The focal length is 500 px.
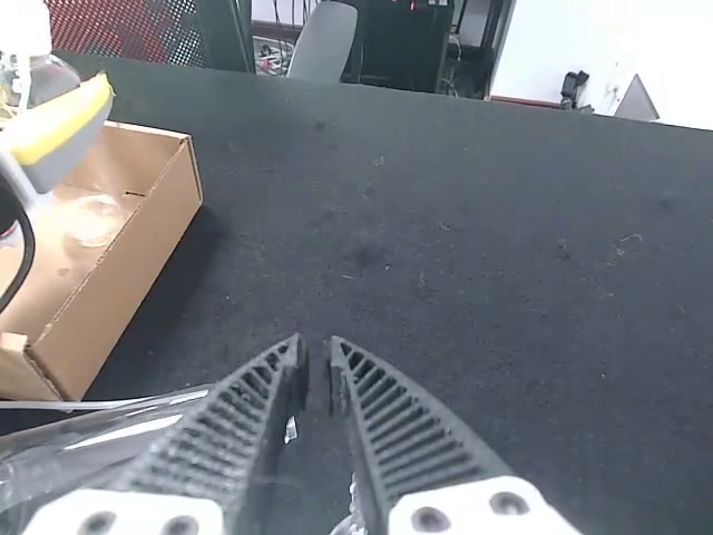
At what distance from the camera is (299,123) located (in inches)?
14.34

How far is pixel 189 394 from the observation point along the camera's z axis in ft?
0.741

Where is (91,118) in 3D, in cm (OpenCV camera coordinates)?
(-11.2, -6.2, 22.0)

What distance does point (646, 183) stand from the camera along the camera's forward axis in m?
0.332

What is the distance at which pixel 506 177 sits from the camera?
33.2cm

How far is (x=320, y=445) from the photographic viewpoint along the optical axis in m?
0.216

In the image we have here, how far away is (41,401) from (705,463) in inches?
11.47

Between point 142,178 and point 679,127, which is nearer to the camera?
point 142,178

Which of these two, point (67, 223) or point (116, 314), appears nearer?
point (116, 314)

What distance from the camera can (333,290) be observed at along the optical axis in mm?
269

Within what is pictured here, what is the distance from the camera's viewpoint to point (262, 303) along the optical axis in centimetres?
26.3

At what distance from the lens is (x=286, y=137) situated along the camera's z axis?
0.353m

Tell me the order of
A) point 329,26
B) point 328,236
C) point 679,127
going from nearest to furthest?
point 328,236, point 679,127, point 329,26

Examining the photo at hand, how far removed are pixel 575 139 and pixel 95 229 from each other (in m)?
0.324

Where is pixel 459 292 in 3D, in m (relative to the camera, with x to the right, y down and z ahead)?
(0.059, 0.016, 0.271)

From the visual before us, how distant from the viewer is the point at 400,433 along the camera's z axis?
3.72 inches

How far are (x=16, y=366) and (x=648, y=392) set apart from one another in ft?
0.909

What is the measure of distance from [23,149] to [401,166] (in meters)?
0.215

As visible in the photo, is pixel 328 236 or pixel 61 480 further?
pixel 328 236

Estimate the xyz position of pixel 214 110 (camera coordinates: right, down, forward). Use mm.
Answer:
(-99, -111, 371)

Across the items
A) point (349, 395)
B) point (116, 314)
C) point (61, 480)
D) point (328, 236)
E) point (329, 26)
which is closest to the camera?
point (349, 395)

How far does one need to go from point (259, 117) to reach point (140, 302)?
6.68 inches

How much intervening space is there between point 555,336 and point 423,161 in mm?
146
